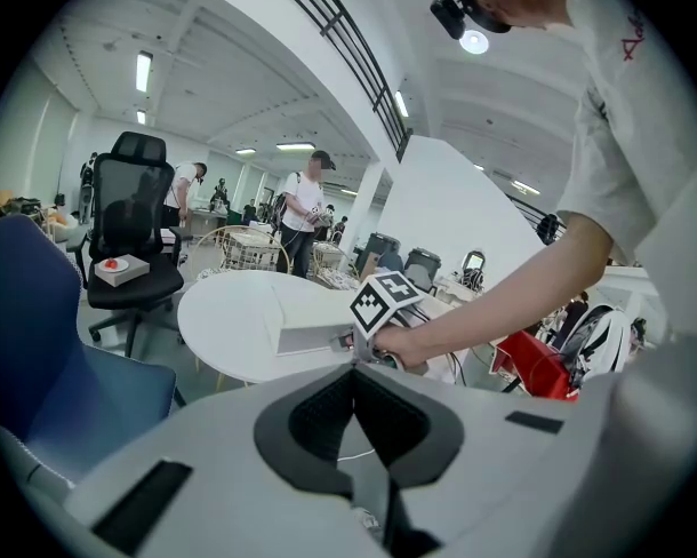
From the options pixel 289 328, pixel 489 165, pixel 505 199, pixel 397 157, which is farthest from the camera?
pixel 489 165

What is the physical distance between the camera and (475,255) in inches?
115.82

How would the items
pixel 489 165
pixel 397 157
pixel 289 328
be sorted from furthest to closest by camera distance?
pixel 489 165, pixel 397 157, pixel 289 328

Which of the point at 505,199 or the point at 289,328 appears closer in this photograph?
the point at 289,328

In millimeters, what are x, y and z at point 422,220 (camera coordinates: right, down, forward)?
(1533, -1239, 3336)

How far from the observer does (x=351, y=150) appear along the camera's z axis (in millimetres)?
3219

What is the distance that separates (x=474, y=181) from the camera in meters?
2.793

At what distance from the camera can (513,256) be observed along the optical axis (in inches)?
104.21

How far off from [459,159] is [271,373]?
448.7 centimetres

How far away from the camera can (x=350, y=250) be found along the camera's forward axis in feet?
11.050

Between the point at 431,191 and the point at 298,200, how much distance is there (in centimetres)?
296.8

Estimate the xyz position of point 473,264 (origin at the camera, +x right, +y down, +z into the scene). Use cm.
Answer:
(249.2, -29.4, 297.9)

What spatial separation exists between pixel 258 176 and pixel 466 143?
7.409 m

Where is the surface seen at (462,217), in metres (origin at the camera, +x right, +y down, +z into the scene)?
(2.291, -1.252, 3.004)

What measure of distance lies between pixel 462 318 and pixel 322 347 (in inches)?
10.67

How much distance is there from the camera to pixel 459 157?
9.295ft

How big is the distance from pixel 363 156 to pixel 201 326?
420.0 centimetres

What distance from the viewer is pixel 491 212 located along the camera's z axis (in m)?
2.742

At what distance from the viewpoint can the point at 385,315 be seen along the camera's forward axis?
0.698ft

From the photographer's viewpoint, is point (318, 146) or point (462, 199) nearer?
point (462, 199)

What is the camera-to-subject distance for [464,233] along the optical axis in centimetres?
302.0

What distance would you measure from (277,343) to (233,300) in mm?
223

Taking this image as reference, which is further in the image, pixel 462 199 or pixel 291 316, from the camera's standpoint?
pixel 462 199
